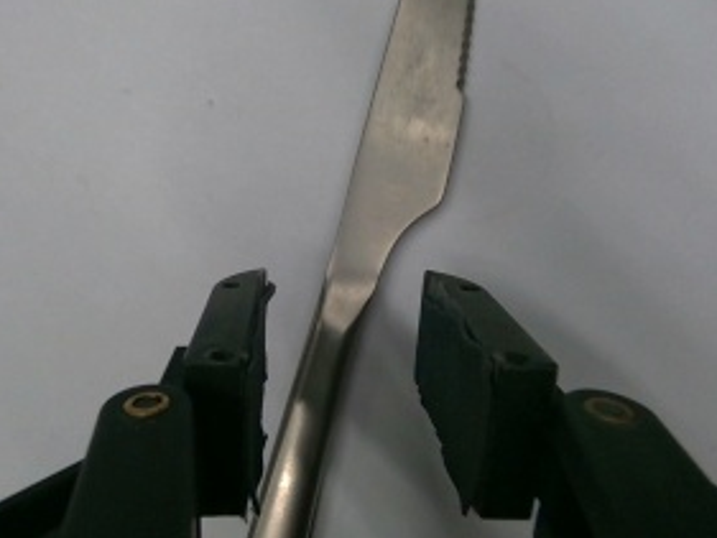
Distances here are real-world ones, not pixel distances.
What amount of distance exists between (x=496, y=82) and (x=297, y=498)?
0.105 metres

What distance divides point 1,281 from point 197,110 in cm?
6.8

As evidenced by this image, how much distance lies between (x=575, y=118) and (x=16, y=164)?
139mm

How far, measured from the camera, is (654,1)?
0.438 feet

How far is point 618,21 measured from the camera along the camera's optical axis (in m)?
0.133

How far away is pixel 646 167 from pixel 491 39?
0.045 metres

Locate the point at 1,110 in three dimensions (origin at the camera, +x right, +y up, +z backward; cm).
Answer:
(-9.6, 4.3, -13.8)

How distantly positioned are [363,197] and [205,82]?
50 mm

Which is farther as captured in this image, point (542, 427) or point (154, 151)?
point (154, 151)

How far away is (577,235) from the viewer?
0.424ft

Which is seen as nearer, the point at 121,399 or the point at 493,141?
the point at 121,399

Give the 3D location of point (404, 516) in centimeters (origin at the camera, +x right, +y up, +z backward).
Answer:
(1.0, -5.5, -12.4)

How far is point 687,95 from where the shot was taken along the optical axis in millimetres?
131

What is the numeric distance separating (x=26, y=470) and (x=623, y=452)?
13.3cm

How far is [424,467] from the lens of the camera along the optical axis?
0.125 metres

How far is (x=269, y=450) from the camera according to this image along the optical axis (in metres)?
0.127

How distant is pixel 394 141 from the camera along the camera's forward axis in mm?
132

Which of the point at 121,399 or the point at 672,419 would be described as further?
the point at 672,419

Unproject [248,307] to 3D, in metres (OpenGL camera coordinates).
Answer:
(-0.017, -0.006, -0.085)

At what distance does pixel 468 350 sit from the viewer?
0.078 m

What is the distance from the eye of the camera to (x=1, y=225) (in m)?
0.135
